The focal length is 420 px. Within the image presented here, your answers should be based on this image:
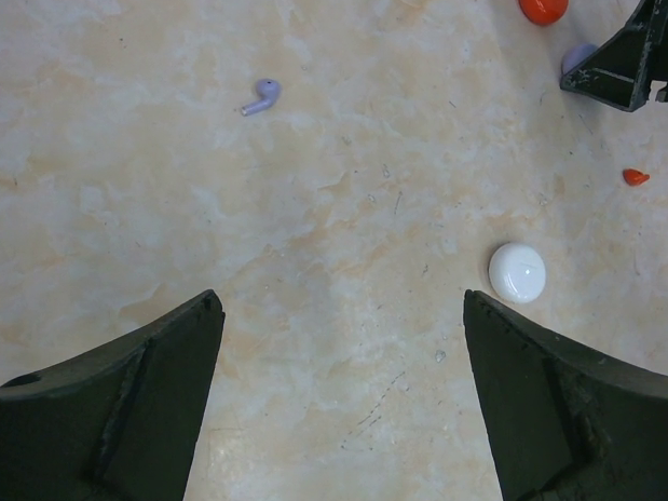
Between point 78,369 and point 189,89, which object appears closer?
point 78,369

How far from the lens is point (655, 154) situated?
428mm

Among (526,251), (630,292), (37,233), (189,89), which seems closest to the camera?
(37,233)

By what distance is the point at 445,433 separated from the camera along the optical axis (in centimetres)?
31.1

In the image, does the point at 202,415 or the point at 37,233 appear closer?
the point at 202,415

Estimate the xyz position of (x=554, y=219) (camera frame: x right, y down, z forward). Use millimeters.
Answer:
(197, -28, 372)

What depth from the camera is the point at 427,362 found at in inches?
12.34

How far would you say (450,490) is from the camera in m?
0.306

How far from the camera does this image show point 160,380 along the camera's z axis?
0.326 ft

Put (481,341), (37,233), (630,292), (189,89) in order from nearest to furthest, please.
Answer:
(481,341) → (37,233) → (189,89) → (630,292)

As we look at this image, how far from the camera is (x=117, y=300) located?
0.830ft

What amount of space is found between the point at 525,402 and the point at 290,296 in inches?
7.98

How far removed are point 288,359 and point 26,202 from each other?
0.182 metres

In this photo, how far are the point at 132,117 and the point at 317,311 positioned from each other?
0.175 m

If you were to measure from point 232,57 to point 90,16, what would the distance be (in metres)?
0.090

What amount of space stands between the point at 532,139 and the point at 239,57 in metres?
0.262

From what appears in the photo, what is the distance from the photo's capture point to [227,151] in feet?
0.938

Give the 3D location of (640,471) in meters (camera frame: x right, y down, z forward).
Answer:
(0.046, 0.033, 0.062)

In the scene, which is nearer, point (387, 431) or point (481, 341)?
point (481, 341)

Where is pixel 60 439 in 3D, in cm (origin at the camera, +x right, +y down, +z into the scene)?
(-4.2, 2.9, 6.5)

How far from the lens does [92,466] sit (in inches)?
2.88

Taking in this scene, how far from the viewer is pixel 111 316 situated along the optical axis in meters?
0.251

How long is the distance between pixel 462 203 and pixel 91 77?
0.278m
